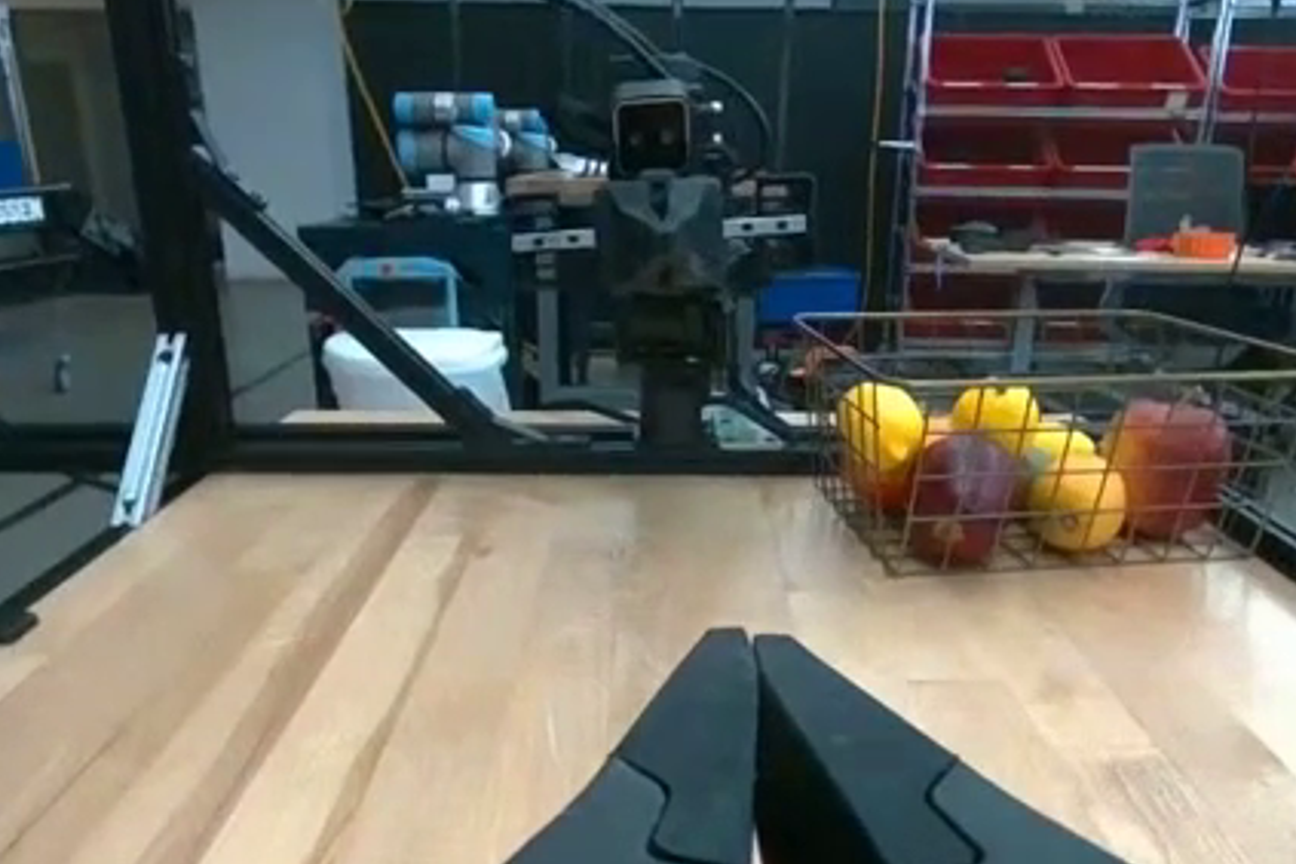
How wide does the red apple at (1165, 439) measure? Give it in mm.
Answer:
Roughly 66 millimeters.
